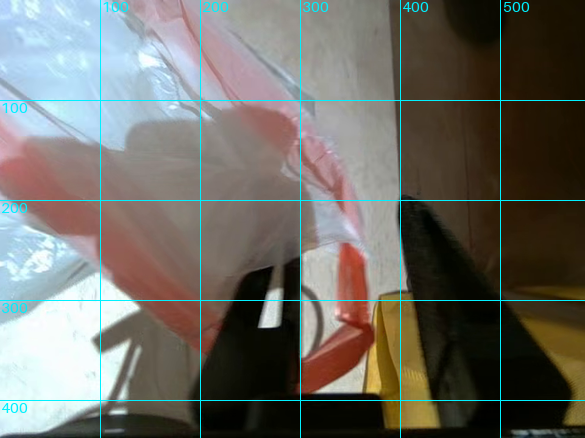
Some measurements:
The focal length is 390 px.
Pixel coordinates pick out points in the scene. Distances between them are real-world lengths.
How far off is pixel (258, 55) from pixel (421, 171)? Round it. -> Approximately 8 inches
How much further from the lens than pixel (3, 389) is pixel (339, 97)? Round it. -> Approximately 3 inches
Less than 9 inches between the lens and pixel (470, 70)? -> No
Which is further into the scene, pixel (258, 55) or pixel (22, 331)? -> Pixel (258, 55)
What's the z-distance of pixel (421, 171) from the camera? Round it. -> Approximately 16 inches
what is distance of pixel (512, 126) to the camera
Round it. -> Approximately 17 inches
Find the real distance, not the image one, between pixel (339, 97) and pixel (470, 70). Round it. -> Approximately 7 inches
